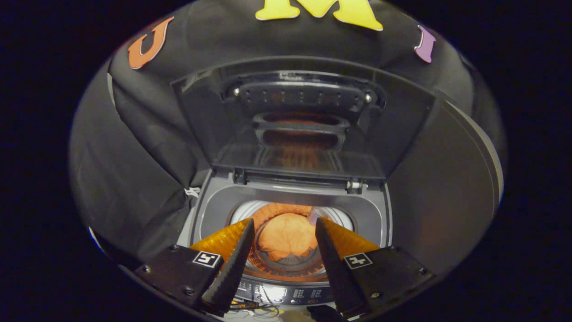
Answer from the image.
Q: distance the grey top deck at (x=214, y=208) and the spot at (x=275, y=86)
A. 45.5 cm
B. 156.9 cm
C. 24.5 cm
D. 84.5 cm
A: C. 24.5 cm
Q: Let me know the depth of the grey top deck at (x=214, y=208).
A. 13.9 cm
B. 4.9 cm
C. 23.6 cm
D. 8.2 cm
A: C. 23.6 cm
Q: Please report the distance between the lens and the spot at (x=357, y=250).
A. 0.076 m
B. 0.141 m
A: A. 0.076 m
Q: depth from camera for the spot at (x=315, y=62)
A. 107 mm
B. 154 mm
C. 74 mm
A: A. 107 mm
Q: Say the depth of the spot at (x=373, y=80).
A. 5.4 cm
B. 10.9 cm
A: B. 10.9 cm
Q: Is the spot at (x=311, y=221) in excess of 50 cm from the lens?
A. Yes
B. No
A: B. No
